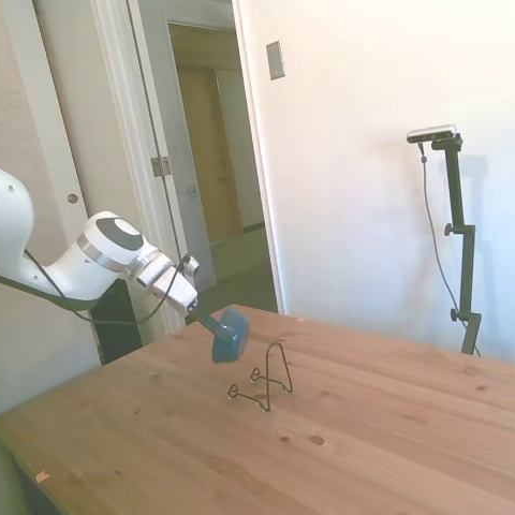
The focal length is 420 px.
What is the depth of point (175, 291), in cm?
76.0
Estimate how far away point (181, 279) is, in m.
0.769
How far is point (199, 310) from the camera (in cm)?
84.0
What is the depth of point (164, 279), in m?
0.765
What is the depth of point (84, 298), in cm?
73.6
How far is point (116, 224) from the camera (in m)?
0.744
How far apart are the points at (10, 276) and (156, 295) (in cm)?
26.9
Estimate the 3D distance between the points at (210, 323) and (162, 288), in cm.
13.5
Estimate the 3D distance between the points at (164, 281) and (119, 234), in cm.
11.3
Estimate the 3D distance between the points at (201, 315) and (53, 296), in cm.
26.2
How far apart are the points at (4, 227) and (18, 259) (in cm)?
7.9
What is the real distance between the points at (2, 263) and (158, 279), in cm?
24.5
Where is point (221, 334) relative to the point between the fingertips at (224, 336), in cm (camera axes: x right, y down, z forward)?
-0.5, -0.6, -0.9
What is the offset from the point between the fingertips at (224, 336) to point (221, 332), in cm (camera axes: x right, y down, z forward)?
-0.5, -1.0, -0.8
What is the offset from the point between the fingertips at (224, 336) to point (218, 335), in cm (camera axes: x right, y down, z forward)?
-1.1, -0.4, -1.1
